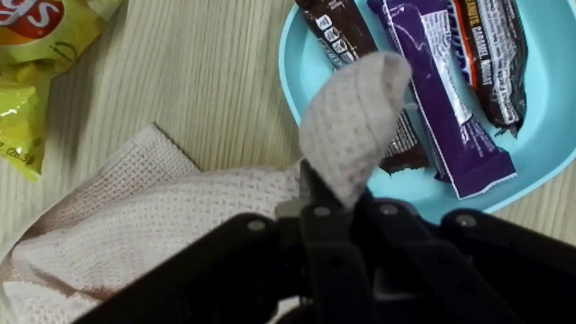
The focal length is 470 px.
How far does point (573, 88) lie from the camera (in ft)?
1.10

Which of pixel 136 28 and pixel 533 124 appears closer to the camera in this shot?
pixel 136 28

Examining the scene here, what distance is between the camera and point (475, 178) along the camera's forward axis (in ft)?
1.08

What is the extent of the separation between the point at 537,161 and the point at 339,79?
0.780ft

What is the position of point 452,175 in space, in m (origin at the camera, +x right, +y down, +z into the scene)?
(0.109, 0.009, 0.329)

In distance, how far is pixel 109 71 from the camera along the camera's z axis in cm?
31.7

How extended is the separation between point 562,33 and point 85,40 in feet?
1.02

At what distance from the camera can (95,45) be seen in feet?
1.03

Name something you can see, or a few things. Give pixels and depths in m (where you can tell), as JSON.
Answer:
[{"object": "beige cloth", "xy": [162, 214]}, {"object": "turquoise tray", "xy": [561, 85], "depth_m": 0.343}]

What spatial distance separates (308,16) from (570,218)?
24.5 cm

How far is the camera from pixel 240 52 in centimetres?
32.5

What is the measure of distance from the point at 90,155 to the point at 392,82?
243 millimetres

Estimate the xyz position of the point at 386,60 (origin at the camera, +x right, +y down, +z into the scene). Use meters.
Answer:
(0.032, -0.033, 0.157)

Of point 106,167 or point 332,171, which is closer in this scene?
point 332,171

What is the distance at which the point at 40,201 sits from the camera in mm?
325

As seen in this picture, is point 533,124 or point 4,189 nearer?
point 4,189

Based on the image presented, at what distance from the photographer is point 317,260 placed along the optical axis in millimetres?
102

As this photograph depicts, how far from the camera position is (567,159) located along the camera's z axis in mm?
327
